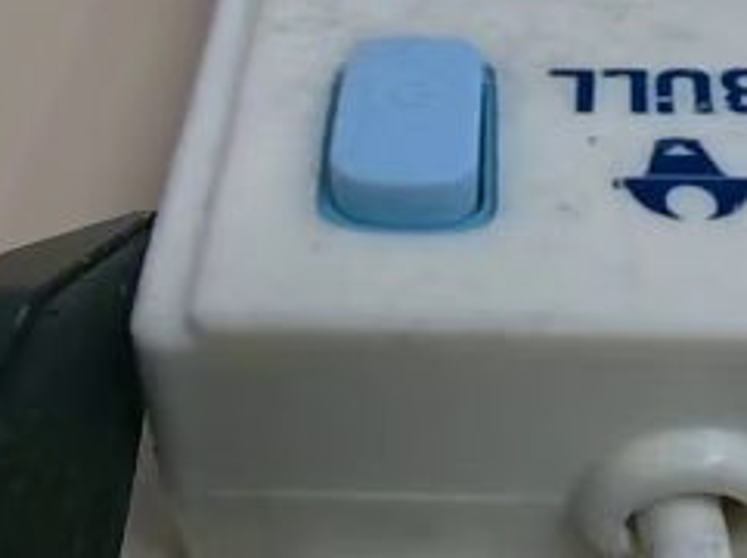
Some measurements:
The blue switch measures 1.1 centimeters across.
